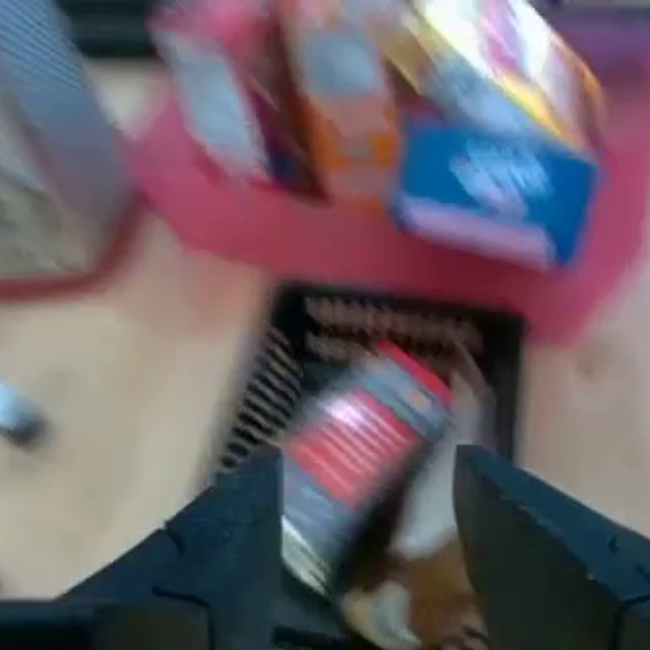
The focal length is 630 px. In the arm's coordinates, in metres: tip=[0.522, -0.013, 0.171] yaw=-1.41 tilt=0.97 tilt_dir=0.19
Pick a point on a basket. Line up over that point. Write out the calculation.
Basket: pixel (328, 323)
Spot straight below the gripper: (355, 626)
Error right in the picture ≈ -0.006 m
Error up in the picture ≈ 0.134 m
Picture right, in the arm's axes = (cos(yaw), sin(yaw)) = (cos(-1.41), sin(-1.41)) = (0.160, -0.987)
Picture up, in the arm's axes = (-sin(yaw), cos(yaw)) = (0.987, 0.160)
Move = error right × picture right + error up × picture up = -0.006 × (0.160, -0.987) + 0.134 × (0.987, 0.160) = (0.131, 0.027) m
New position = tip + move = (0.522, -0.013) + (0.131, 0.027) = (0.653, 0.014) m
Length of the move = √(0.131² + 0.027²) = 0.134 m
Lined up before moving (within 0.02 m)? 0.134 ≥ 0.02, so no
